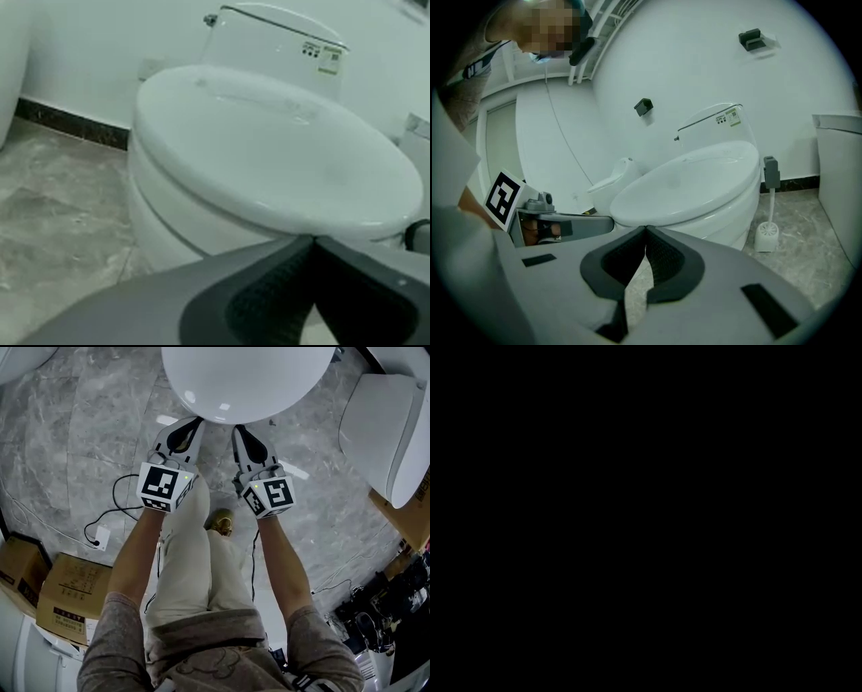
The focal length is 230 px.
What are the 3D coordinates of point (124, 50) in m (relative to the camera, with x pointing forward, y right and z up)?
(0.882, -0.378, 0.445)

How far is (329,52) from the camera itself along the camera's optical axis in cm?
50.1

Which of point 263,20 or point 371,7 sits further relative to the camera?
point 371,7

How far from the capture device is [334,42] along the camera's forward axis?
0.49 metres

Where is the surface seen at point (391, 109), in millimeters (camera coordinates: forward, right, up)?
(844, 804, 276)

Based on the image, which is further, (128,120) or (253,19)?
(128,120)

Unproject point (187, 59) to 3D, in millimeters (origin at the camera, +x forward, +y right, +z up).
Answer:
(870, -128, 417)

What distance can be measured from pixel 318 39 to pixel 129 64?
0.73 m

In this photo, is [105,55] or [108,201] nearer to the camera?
[108,201]

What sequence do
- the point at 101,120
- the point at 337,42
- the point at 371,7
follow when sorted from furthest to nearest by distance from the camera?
the point at 101,120
the point at 371,7
the point at 337,42

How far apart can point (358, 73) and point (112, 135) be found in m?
1.08

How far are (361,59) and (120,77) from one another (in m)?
1.00

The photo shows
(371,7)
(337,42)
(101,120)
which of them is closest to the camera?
(337,42)

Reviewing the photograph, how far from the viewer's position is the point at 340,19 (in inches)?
27.76

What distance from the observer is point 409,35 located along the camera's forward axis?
26.34 inches

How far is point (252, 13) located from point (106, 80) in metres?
0.68

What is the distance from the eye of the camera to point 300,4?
709 mm

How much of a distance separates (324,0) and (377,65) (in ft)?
1.23

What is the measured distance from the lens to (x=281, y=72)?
540 millimetres

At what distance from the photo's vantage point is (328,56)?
0.51 metres

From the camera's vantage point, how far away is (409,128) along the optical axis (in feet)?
2.41

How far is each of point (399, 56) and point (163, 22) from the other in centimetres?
102.1

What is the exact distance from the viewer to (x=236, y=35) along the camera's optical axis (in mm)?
528
